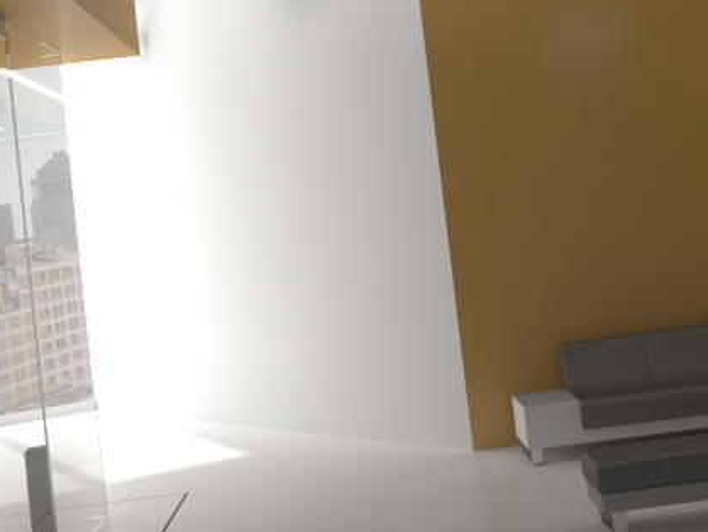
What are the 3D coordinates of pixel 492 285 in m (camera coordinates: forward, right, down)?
(11.65, 1.07, 0.15)

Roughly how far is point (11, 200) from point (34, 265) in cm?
57

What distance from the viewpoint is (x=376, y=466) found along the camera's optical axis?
1152cm

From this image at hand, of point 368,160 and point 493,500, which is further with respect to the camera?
point 368,160

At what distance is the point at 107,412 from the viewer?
59.5ft

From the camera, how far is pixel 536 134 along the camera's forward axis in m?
11.6

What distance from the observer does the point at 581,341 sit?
1134 cm

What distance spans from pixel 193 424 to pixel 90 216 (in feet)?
11.9

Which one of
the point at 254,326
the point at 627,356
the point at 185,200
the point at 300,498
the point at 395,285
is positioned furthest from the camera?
the point at 185,200

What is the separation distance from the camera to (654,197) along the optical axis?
11.6 metres

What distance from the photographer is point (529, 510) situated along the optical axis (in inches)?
359

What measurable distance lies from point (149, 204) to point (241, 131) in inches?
97.6

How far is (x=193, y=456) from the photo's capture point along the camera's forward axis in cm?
1335

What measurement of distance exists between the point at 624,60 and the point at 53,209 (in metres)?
4.58

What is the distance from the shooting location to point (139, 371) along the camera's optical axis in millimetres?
17369

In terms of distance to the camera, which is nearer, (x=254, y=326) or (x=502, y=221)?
(x=502, y=221)

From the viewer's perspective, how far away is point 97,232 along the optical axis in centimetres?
1808

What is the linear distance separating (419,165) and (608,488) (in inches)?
174

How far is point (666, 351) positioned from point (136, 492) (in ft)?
13.7

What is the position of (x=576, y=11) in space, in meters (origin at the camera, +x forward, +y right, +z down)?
(11.60, 1.75, -1.99)

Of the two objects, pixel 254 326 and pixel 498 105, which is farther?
pixel 254 326

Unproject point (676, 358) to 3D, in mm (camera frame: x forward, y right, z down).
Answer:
(11225, 2405, 684)

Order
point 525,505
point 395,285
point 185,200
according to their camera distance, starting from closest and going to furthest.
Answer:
1. point 525,505
2. point 395,285
3. point 185,200
